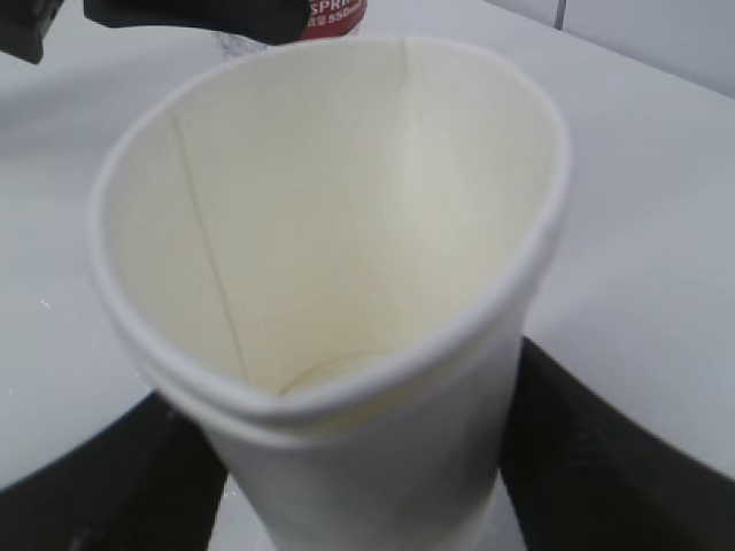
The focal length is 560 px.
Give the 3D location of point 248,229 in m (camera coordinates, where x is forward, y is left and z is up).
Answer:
(0.113, 0.024, 0.005)

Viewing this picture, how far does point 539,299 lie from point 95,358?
18.8cm

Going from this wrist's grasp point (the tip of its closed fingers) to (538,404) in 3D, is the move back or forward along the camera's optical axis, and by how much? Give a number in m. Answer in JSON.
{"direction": "back", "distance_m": 0.026}

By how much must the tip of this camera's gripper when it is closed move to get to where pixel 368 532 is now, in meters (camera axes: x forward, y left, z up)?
(-0.035, -0.001, -0.017)

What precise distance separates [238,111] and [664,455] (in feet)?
0.281

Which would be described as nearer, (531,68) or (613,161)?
(613,161)

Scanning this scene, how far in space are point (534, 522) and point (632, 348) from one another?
144mm

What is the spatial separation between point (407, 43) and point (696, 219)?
0.232 meters

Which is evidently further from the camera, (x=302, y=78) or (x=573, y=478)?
(x=302, y=78)

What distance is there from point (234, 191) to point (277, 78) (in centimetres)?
2.2

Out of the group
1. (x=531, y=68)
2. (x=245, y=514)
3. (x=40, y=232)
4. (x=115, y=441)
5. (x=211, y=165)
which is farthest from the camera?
(x=531, y=68)

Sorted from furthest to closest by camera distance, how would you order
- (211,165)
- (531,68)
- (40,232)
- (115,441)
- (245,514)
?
1. (531,68)
2. (40,232)
3. (245,514)
4. (211,165)
5. (115,441)

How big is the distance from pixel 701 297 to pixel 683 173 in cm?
9.3

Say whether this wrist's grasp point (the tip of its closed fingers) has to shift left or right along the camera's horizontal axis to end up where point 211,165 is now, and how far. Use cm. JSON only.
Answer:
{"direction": "left", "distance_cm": 2.7}

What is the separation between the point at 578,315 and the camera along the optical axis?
0.235 m

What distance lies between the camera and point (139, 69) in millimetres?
455

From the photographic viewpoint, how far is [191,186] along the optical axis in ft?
0.321

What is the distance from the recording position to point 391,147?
4.43 inches

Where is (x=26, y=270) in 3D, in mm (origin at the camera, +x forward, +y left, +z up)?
(280, 169, -8)

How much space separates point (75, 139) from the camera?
376 millimetres

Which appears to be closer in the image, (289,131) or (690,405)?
(289,131)

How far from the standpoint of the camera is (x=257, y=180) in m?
0.109

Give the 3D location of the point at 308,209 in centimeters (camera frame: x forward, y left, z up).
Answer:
(11.9, 1.3, 1.0)

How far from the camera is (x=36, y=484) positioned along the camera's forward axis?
69mm

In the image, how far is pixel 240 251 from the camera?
114 millimetres

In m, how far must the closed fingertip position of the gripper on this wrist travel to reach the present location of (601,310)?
0.151

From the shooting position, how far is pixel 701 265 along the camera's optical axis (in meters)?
0.252
